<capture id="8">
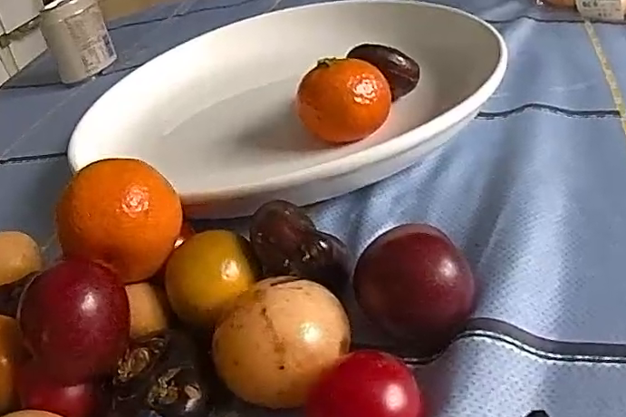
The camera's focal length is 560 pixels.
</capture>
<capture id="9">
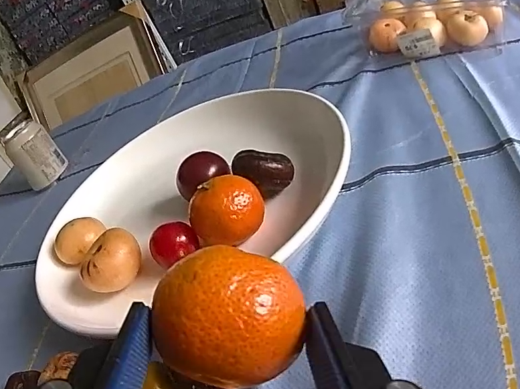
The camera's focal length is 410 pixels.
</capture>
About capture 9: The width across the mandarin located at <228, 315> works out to 4.3 cm.
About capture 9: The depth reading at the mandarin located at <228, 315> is 10.5 cm.
